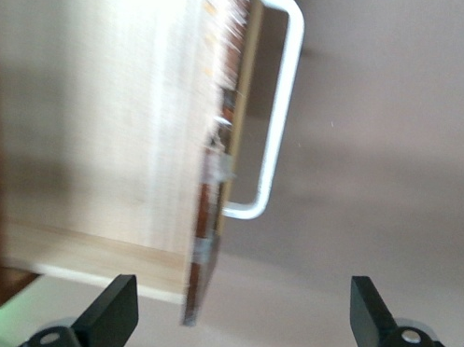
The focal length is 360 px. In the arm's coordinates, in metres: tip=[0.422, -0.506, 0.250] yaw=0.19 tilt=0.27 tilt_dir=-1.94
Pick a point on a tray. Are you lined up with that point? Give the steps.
Tray: pixel (98, 90)
Where the gripper would land: (291, 134)
Gap right in the picture ≈ -0.150 m
Gap up in the picture ≈ 0.068 m
Picture right, in the arm's axes = (cos(yaw), sin(yaw)) = (cos(0.19), sin(0.19)) = (0.982, 0.189)
Picture up, in the arm's axes = (-sin(yaw), cos(yaw)) = (-0.189, 0.982)
Move = gap right * picture right + gap up * picture up = -0.150 * (0.982, 0.189) + 0.068 * (-0.189, 0.982) = (-0.160, 0.038) m
Target = tip + move = (0.422, -0.506) + (-0.160, 0.038) = (0.262, -0.468) m
Length of the move = sqrt((-0.160)^2 + 0.038^2) = 0.164 m
Lined up (within 0.02 m)? 0.164 >= 0.02, so no
